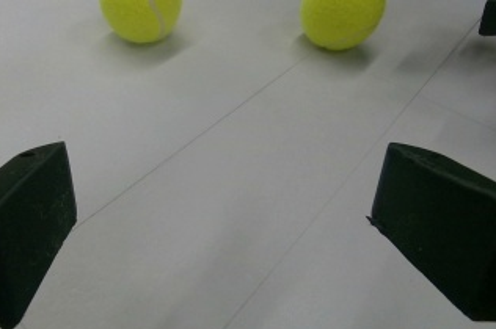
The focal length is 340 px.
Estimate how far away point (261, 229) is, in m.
0.187
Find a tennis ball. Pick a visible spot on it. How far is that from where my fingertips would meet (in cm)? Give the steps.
Where the fingertips would meet: pixel (217, 173), depth ≈ 10.8 cm
Tennis ball: pixel (140, 19), depth ≈ 25.9 cm
Ahead = object depth − fingertip depth = 25.9 − 10.8 = 15.1 cm
Right of the fingertips ≈ -5.2 cm
Down from the fingertips ≈ -12.5 cm
Total distance = √(ahead² + right² + down²) = √(15.1² + (-5.2)² + (-12.5)²) = 20.3 cm
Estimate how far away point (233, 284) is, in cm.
16.6
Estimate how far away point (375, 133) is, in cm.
24.1
